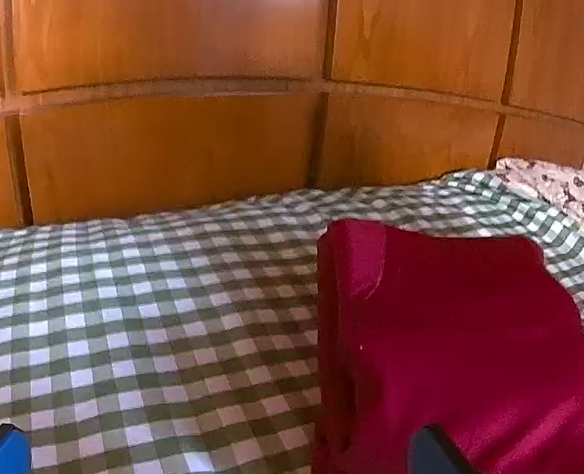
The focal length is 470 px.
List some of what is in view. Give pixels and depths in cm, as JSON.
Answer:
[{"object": "wooden wall panels", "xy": [140, 20], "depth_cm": 47.0}, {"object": "bed", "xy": [67, 369], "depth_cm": 27.7}]

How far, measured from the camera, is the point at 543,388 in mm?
235

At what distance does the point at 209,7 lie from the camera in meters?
0.498

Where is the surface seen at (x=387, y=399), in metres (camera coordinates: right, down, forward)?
(0.045, 0.072, 0.201)

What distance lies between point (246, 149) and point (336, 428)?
448mm

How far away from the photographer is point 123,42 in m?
0.473

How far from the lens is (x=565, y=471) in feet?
0.651

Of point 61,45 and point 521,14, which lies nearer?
point 61,45

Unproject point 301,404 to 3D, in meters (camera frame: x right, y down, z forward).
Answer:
(0.008, 0.106, 0.282)

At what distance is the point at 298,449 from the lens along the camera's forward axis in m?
0.247

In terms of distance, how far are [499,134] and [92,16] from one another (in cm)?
69.8

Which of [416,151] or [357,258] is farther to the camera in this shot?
[416,151]

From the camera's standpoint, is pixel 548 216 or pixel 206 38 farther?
pixel 548 216

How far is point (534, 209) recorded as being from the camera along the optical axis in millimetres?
624

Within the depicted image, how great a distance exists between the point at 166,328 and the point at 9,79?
34.7 centimetres

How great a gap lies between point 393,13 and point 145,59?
34.7 centimetres

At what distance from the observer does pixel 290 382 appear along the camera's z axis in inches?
11.84

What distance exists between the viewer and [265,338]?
0.337m
